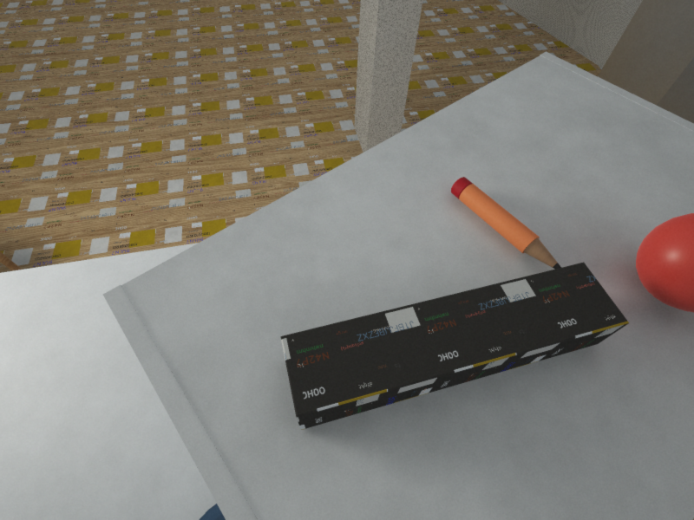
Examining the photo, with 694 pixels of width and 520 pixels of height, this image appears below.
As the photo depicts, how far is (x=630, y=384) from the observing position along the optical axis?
23.4 centimetres

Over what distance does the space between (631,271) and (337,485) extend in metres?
0.253

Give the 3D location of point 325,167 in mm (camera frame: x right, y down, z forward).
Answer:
(-124, -538, 2229)

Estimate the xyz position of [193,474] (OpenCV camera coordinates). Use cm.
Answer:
(-24.6, 34.5, 61.4)

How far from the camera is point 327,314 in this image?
0.837 ft

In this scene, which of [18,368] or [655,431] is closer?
[655,431]

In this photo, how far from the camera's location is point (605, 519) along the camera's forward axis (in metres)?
0.195

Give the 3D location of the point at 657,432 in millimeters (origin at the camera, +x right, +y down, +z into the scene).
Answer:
(177, 98, 219)

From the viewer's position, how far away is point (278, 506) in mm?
194

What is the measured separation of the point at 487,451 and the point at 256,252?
0.641 ft

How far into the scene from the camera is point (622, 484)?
0.667 feet

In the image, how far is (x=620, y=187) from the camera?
1.081 ft

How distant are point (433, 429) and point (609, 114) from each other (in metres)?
0.369

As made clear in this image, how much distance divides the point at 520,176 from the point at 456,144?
65mm

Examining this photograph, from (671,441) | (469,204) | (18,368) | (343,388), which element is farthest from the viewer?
(18,368)

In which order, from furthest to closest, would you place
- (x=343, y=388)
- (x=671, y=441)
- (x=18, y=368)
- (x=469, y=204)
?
(x=18, y=368)
(x=469, y=204)
(x=671, y=441)
(x=343, y=388)

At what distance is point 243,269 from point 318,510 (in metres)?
0.155

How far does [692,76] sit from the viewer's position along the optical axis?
1565 mm

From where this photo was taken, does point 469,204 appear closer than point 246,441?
No

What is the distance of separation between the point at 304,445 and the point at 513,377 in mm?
131

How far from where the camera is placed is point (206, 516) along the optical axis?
0.570 m

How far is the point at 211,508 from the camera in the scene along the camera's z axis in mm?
576
